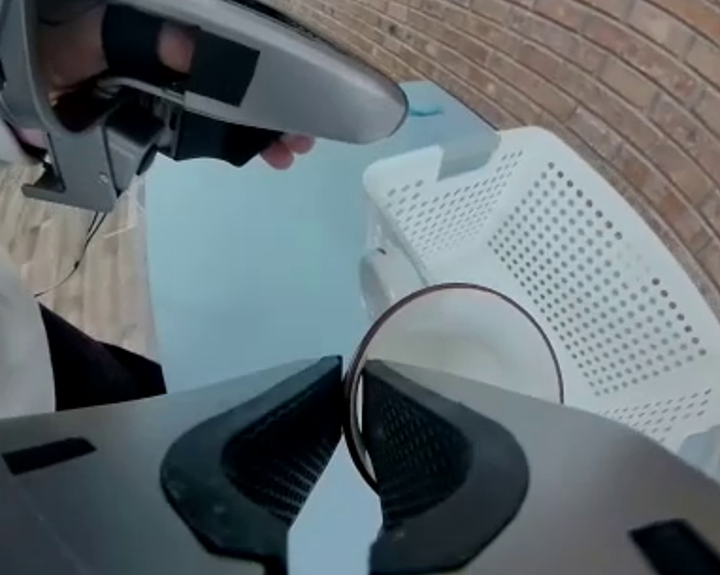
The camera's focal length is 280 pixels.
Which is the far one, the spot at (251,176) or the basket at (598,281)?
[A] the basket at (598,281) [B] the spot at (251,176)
B
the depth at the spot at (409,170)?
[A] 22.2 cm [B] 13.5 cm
A
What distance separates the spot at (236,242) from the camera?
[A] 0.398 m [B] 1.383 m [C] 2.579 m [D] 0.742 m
A
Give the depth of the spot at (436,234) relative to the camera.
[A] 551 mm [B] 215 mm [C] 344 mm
C
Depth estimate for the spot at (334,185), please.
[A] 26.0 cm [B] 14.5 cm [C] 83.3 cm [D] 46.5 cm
D
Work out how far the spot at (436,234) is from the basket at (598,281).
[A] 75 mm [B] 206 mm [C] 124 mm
B
